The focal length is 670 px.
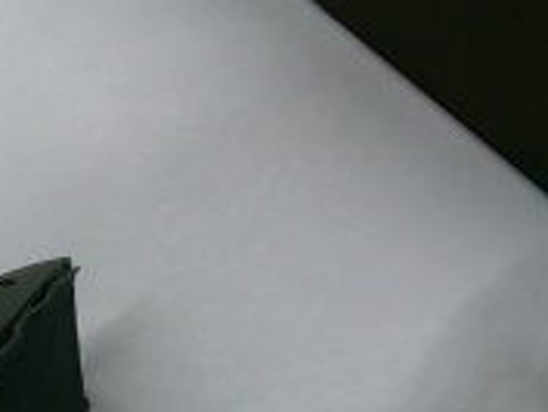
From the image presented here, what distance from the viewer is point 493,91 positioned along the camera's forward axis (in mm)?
122

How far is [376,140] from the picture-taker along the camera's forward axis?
0.430 feet

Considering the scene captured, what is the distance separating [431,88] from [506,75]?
19 millimetres

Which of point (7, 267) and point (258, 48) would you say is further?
point (258, 48)

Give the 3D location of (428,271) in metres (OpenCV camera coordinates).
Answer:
(0.027, 0.011, 0.116)

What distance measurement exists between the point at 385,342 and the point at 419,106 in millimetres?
51

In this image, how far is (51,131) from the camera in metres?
0.131

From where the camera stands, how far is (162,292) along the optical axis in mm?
113

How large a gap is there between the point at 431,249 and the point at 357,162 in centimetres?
2.2

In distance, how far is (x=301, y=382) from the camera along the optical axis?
0.104 meters

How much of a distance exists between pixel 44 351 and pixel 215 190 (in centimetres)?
5.3

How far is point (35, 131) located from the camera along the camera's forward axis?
0.131 m

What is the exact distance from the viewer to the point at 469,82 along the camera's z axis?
4.92 inches

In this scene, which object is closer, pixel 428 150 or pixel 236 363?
pixel 236 363

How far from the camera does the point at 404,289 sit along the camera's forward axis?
114mm

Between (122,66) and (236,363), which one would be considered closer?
(236,363)

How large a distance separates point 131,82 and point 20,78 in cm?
2.3

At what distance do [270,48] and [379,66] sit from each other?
0.075ft

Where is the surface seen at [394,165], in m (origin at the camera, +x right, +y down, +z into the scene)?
(0.023, -0.007, 0.128)

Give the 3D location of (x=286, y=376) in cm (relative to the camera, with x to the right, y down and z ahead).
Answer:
(0.2, 2.7, 10.5)

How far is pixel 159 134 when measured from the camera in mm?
131
